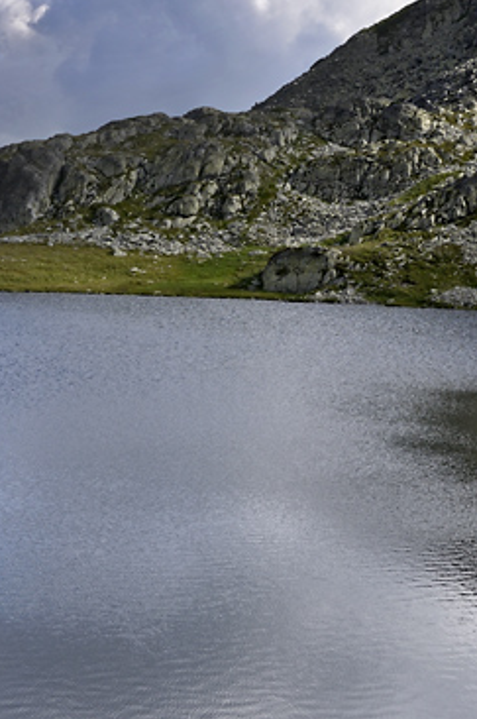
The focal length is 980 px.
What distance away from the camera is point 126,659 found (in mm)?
26608

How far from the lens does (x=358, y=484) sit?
49298 millimetres

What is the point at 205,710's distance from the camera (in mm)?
24068

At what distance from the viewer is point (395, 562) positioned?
37.3 meters

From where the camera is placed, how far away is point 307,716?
24.1 metres

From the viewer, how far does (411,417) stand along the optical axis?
230 feet

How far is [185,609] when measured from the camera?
1213 inches

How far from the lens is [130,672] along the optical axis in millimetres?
25725

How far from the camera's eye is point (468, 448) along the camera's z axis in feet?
193
